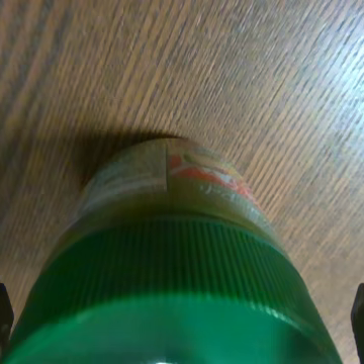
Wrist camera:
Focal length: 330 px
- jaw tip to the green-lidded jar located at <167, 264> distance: 1.9 inches.
